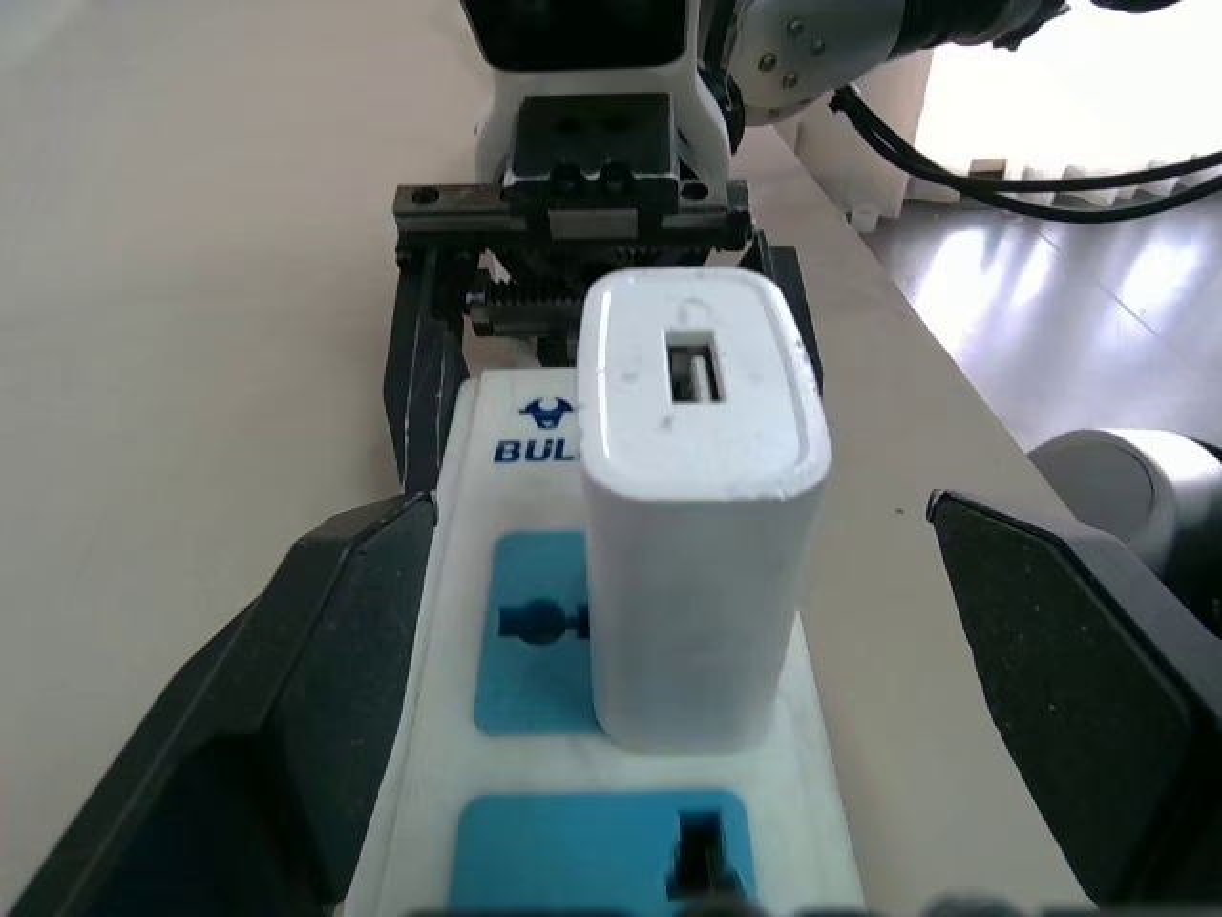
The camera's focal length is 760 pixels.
How wide is the white charger at (707, 447) where the fingers would close on it in m?
=> 0.023 m
Give me a length estimate for the white charger at (707, 447).
Options: 0.113 m | 0.064 m
=> 0.064 m
What depth does the camera see the white charger at (707, 447) at?
Options: 0.167 m | 0.364 m | 0.077 m
=> 0.077 m
